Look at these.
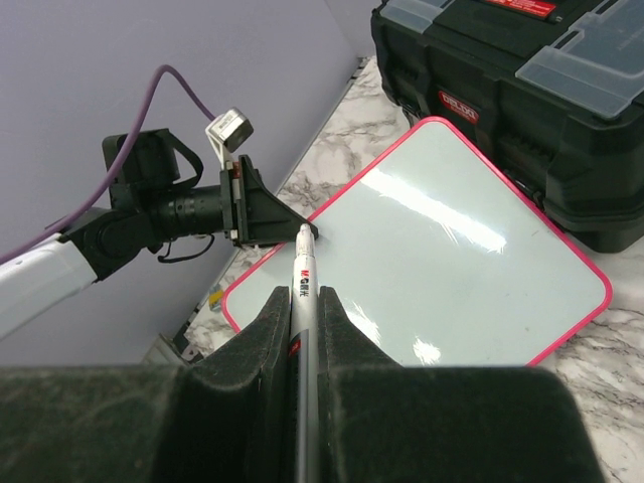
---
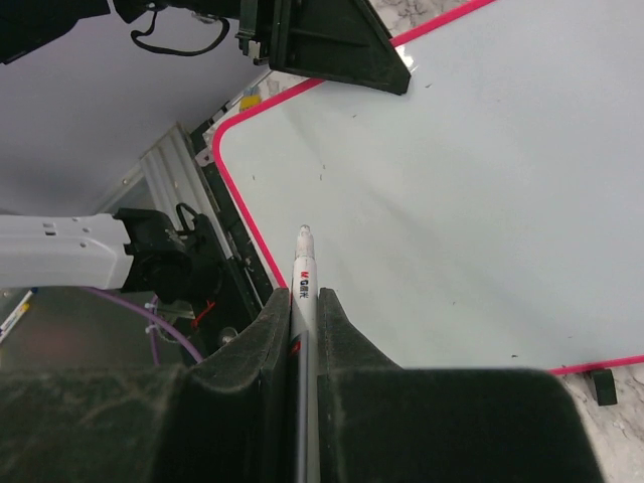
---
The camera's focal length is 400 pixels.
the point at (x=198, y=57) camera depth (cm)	57.6
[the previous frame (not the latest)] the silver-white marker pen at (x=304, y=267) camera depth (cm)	15.2
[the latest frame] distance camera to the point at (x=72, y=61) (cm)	51.0
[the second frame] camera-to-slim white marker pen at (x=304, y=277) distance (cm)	14.6
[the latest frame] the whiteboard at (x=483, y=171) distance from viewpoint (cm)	24.4
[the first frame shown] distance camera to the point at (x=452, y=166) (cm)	44.5
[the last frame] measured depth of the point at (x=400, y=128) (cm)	24.6
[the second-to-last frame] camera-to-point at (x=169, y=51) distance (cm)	63.3
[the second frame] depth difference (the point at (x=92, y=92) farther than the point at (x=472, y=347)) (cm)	24.0
